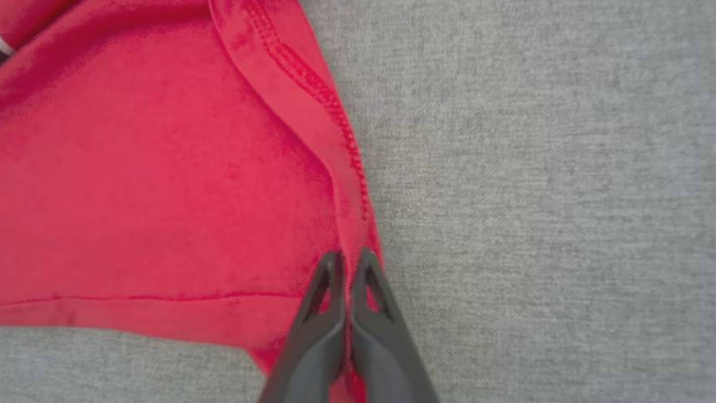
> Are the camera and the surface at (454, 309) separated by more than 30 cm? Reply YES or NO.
NO
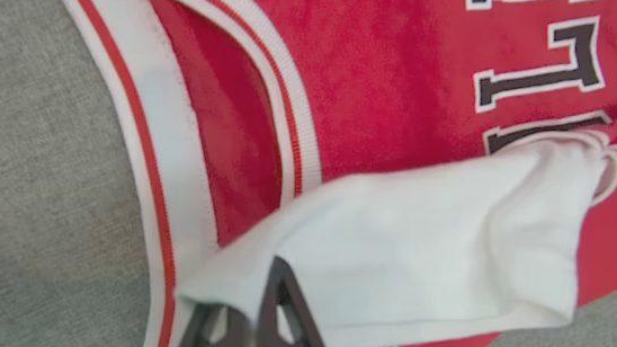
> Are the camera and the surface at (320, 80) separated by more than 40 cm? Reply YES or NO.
NO
